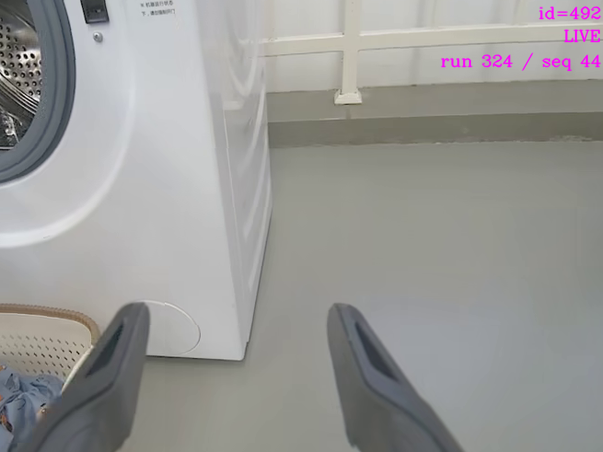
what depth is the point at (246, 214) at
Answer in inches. It's 23.3in away.
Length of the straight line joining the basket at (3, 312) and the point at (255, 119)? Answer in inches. About 16.9in, straight-line.
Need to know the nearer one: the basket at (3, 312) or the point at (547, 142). Should be the basket at (3, 312).
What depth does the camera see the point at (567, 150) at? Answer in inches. The depth is 45.4in.
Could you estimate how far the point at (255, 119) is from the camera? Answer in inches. 25.9in, roughly.
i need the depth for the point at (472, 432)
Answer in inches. About 21.8in from the camera.
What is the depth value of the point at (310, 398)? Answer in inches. The camera is 23.0in from the point at (310, 398).
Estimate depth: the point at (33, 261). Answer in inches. Around 20.4in.
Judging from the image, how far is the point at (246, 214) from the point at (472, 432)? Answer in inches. approx 14.4in
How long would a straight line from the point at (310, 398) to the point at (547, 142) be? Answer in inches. Looks like 36.3in.
